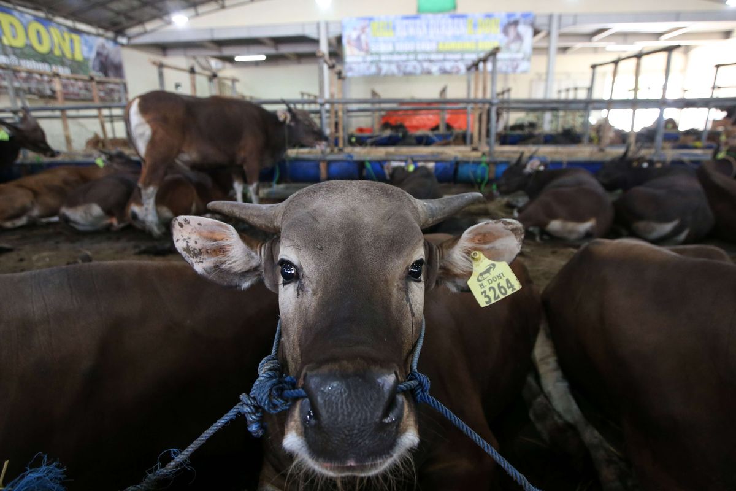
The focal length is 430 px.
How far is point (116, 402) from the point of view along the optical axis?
219 centimetres

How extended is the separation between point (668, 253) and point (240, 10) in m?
25.7

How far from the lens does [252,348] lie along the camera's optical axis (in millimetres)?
2676

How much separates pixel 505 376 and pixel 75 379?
8.50ft

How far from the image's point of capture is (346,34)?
1786 cm

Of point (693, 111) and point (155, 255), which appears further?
point (693, 111)

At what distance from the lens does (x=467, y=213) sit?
8.54m

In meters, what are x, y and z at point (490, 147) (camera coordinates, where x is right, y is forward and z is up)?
(2.72, 9.53, 2.17)

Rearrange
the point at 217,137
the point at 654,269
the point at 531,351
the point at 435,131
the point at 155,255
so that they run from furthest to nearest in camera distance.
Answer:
the point at 435,131
the point at 217,137
the point at 155,255
the point at 531,351
the point at 654,269

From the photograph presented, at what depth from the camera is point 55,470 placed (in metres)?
1.47

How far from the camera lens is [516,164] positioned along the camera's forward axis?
9367 millimetres

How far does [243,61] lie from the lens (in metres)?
28.7

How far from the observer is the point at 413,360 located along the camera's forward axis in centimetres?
179

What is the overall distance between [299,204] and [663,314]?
2.07 m

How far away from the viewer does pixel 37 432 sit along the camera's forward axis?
197 cm

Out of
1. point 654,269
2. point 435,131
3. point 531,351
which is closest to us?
point 654,269

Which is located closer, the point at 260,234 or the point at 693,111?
the point at 260,234

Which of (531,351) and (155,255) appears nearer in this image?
(531,351)

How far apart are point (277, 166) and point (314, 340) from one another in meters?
8.42

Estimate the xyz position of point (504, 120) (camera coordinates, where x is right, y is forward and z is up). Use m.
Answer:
(6.60, 20.77, 6.03)

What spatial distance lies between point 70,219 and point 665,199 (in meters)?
10.0

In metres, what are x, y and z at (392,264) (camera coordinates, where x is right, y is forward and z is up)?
(0.10, 1.77, -0.08)

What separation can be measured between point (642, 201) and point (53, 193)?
35.1 feet
